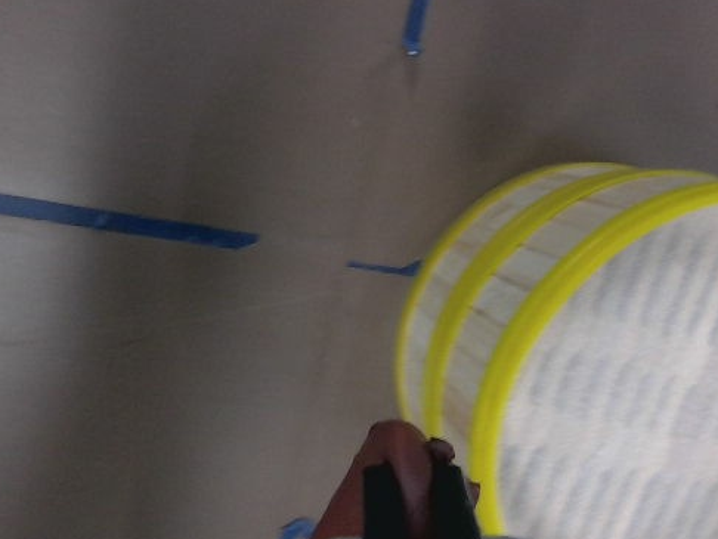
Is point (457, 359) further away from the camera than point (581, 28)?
No.
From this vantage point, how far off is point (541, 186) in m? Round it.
About 0.36 meters.
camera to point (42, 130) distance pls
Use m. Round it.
About 0.33 meters.
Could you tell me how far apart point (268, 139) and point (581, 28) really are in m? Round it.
About 0.19 meters.
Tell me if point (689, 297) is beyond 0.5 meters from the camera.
No.
